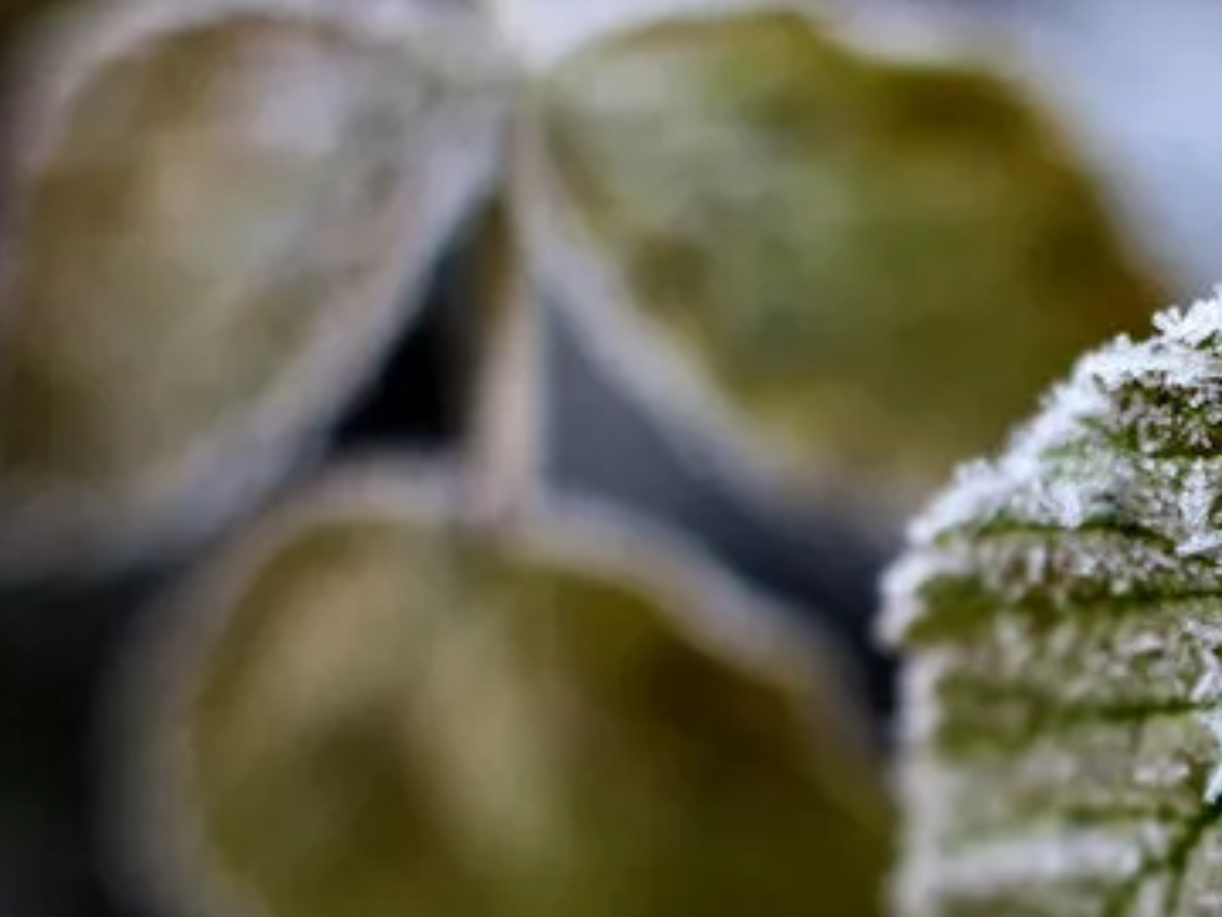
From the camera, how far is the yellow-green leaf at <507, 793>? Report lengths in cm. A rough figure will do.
30 centimeters
